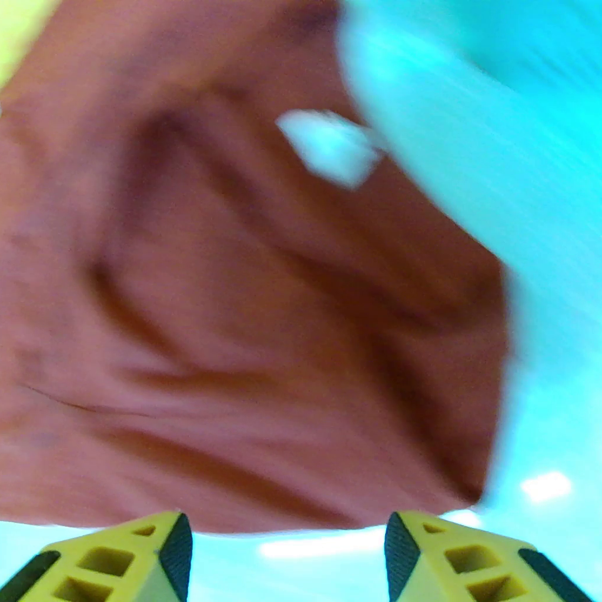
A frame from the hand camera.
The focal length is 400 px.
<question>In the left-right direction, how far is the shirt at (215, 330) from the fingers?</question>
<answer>left 0.028 m</answer>
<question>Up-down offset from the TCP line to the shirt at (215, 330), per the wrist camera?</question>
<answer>up 0.004 m</answer>
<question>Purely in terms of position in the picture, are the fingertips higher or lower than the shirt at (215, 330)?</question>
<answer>lower</answer>
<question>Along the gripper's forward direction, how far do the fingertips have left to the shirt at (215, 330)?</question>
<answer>approximately 0.090 m</answer>
